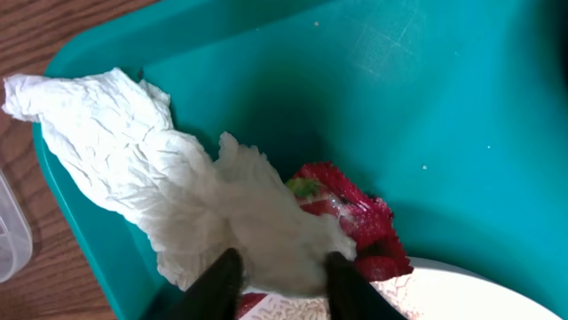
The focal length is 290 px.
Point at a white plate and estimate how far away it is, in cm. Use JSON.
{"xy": [440, 293], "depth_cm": 12.3}
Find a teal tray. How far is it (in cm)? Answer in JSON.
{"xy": [406, 89], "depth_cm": 11.0}
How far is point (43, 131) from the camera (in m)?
0.105
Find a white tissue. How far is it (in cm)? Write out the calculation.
Position in the image: (208, 207)
Opposite edges: (64, 79), (303, 296)
Apparent size = sqrt((303 - 64)^2 + (296 - 79)^2) = 323 px
True size: about 11.1 cm
Distance = focal length * true size / apparent size = 290 * 11.1 / 323 = 10.0 cm
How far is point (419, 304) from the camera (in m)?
0.131
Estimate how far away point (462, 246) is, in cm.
12.4
